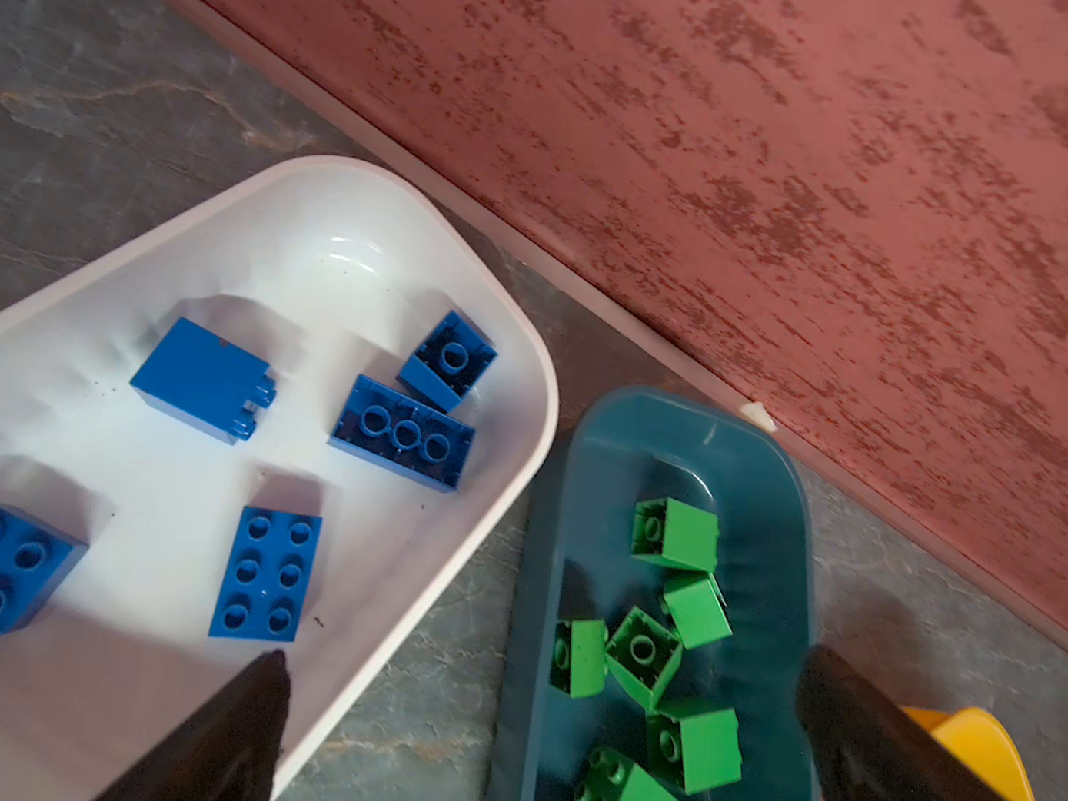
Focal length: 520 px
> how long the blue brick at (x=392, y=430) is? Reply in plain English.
I'd guess 6.3 centimetres.
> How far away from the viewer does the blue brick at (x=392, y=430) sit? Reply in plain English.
25.2 centimetres or so.
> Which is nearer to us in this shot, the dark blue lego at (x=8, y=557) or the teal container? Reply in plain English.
The dark blue lego is the nearer one.
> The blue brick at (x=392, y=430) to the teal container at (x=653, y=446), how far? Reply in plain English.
They're about 16.2 centimetres apart.
